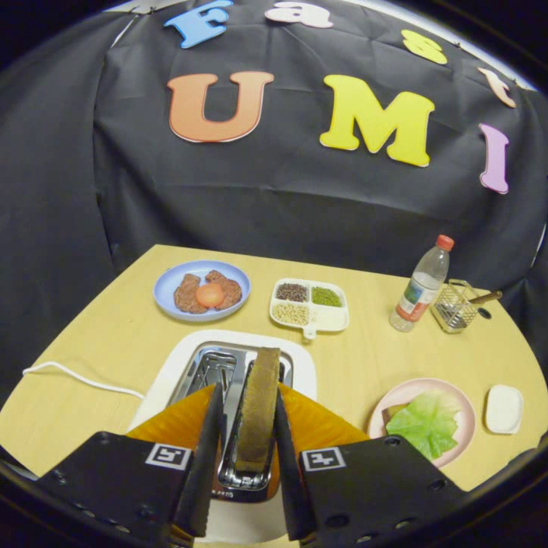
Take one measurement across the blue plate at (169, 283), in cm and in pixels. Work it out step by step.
Physical size ≈ 21.2 cm
Edges: (153, 290), (250, 290)
Size in the image = 250 − 153 = 97 px
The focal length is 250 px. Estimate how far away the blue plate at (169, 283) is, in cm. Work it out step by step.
Distance from the camera = focal length × physical size / size in the image = 250 × 21.2 / 97 = 54.6 cm
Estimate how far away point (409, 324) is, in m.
0.444
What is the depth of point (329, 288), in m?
0.560
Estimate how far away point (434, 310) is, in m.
0.501
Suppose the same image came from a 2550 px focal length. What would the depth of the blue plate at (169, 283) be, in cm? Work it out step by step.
Distance from the camera = focal length × physical size / size in the image = 2550 × 21.2 / 97 = 557.3 cm
